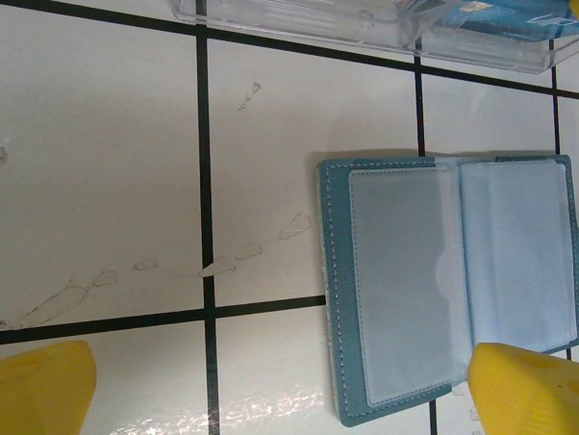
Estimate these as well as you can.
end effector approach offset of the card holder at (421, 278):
0.06 metres
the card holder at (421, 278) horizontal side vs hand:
Right
